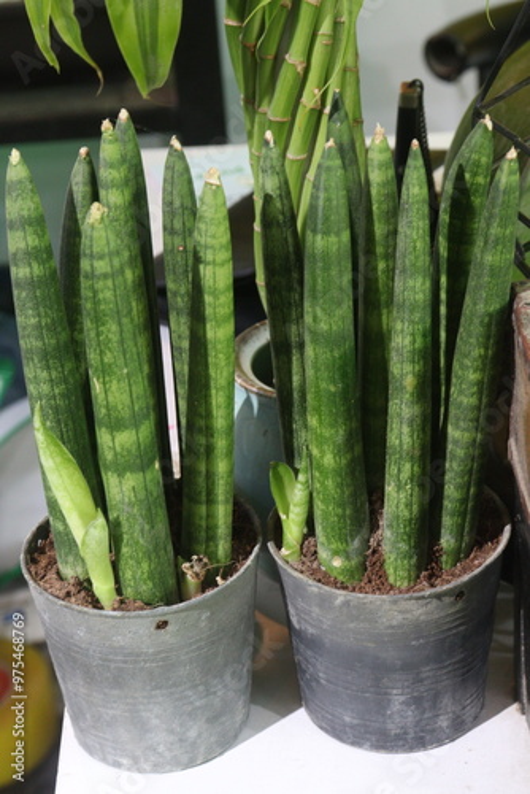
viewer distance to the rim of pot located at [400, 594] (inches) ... 29
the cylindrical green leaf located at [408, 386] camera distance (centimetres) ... 71
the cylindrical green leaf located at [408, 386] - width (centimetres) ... 2
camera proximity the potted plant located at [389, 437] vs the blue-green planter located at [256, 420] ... potted plant
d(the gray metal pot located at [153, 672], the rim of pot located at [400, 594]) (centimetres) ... 13
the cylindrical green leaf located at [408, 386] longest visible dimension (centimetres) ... 22
